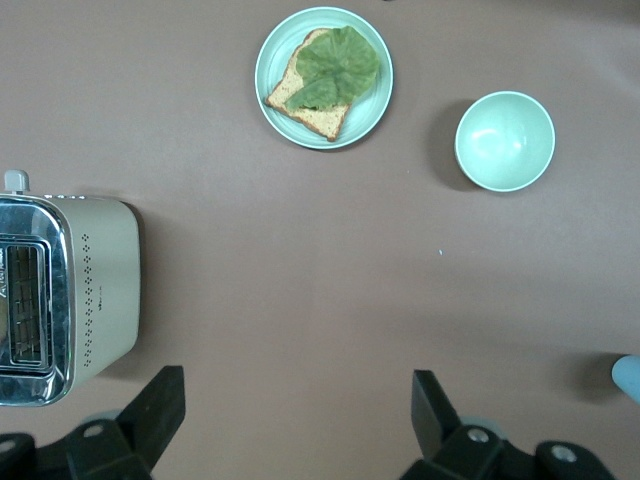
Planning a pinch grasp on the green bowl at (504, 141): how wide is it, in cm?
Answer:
13.2 centimeters
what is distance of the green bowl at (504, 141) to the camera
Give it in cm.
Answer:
56.7 centimeters
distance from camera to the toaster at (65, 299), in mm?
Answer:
445 millimeters
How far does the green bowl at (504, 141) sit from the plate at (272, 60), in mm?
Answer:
362 millimeters
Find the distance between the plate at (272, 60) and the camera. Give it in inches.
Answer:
22.4 inches
